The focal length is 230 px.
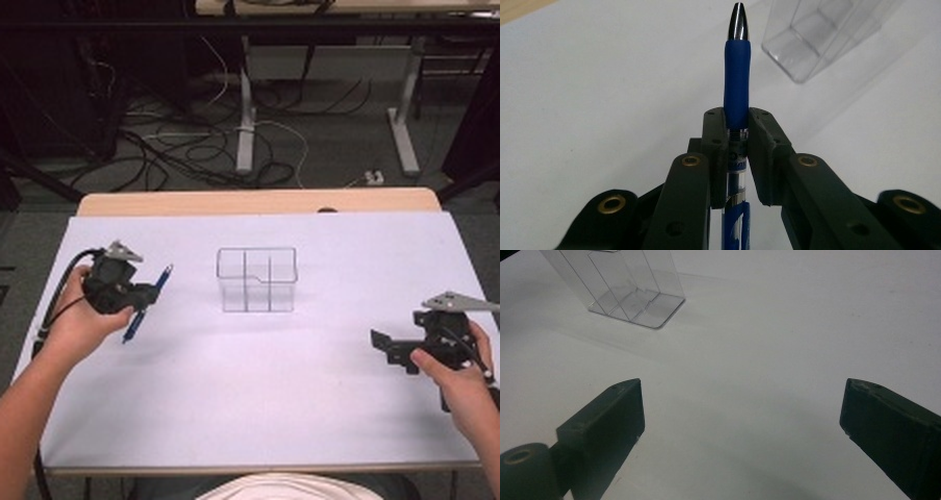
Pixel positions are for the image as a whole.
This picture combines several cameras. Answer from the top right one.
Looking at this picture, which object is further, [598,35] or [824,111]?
[598,35]

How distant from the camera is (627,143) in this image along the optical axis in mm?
194

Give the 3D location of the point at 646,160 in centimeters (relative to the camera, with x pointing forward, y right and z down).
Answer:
(18.8, -6.2, 3.0)

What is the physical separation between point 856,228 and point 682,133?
160 mm

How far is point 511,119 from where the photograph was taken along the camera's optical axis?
0.20 meters

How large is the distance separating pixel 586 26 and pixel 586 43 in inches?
0.88

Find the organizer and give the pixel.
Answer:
(828, 32)

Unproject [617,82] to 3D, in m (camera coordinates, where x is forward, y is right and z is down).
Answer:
(0.215, -0.099, -0.040)

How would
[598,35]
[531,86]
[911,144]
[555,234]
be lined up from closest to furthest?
[555,234] → [911,144] → [531,86] → [598,35]

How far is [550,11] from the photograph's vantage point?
9.71 inches

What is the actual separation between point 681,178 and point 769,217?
0.13 m

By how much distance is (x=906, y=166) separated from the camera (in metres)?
0.19

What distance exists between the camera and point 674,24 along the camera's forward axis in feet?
0.79

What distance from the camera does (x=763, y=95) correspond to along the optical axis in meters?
0.21

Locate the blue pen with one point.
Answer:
(736, 78)

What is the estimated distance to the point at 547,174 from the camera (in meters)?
0.18

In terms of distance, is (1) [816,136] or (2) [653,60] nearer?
(1) [816,136]

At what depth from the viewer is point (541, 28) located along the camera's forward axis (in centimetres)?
23.8

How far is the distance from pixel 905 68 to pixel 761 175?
228 millimetres
